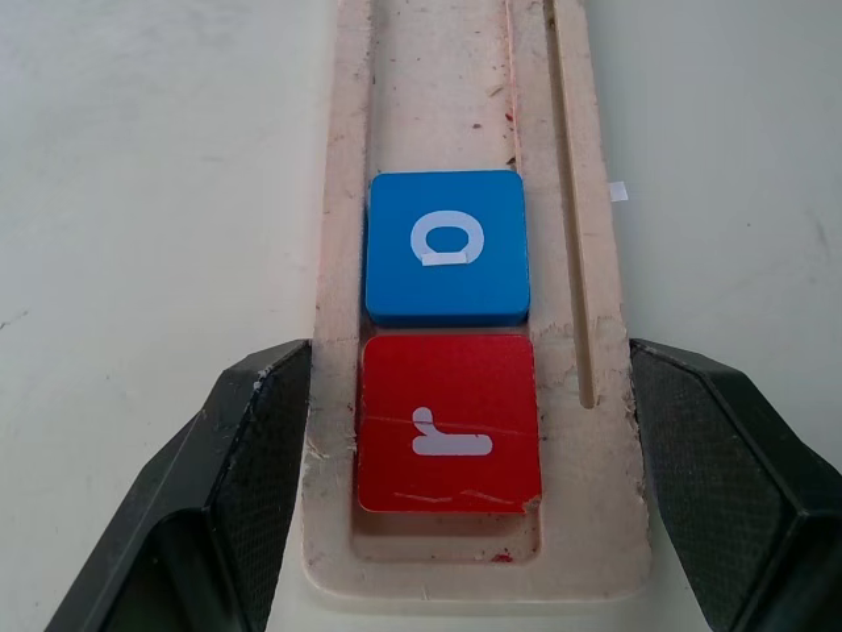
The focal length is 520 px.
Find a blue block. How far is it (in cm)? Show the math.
Position in the image: (449, 257)
Edge pixels: (367, 248), (526, 248)
Size in pixels = 526 − 367 = 159 px
Physical size ≈ 3.0 cm
Distance = focal length × physical size / size in pixels = 520 × 3.0 / 159 = 9.8 cm
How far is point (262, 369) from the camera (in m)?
0.081
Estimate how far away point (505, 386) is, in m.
0.090
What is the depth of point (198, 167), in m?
0.116
